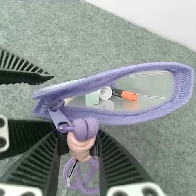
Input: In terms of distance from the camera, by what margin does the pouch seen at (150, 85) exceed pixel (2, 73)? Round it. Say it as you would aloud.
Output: Twenty-three centimetres
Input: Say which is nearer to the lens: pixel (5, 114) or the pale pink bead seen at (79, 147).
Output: The pale pink bead seen at (79, 147)
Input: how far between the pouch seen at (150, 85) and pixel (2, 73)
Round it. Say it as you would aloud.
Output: Twenty-nine centimetres
